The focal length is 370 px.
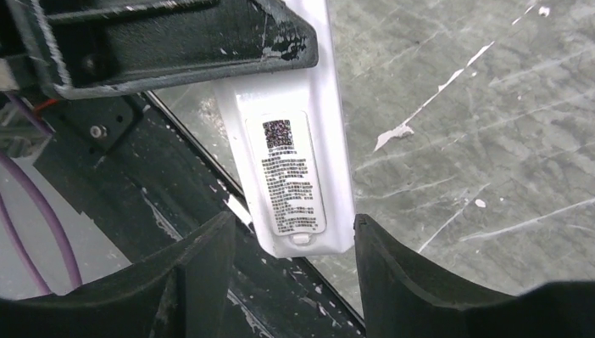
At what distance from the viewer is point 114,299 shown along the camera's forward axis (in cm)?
6.3

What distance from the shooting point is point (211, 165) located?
12.55 inches

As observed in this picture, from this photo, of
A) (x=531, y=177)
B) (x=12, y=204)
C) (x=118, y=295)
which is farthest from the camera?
(x=12, y=204)

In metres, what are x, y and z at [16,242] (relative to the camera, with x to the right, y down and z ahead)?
(-0.273, 0.071, 0.360)

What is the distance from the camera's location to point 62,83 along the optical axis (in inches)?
4.53

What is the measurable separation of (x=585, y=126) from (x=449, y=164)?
0.096 meters

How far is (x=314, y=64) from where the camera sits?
0.122m

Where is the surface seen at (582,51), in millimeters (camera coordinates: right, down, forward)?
(200, -82, 251)

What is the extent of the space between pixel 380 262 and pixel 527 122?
0.769 ft

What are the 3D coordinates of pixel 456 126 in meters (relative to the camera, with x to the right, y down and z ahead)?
(0.120, -0.032, 0.274)

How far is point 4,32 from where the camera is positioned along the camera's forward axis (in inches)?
4.43

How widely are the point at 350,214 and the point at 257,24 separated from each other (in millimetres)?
89

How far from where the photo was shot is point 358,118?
28.7cm

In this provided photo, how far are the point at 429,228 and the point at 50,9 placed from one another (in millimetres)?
267

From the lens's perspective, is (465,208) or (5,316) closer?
(5,316)

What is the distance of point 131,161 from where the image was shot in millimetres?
327

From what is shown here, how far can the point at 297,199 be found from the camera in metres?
0.155

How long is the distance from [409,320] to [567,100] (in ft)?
0.886

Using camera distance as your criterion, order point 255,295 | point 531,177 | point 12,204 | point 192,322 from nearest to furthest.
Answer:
point 192,322, point 531,177, point 255,295, point 12,204

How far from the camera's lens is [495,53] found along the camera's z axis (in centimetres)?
26.2

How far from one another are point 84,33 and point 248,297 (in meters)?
0.258

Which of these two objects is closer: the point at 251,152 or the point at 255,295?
the point at 251,152
